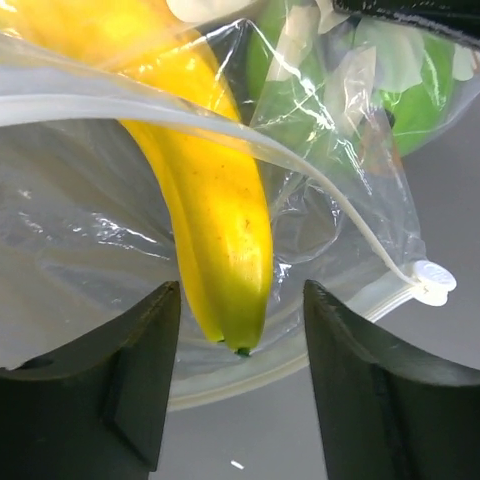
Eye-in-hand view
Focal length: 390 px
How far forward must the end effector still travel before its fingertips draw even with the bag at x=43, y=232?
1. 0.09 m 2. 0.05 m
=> 2
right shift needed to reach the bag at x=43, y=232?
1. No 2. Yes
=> 1
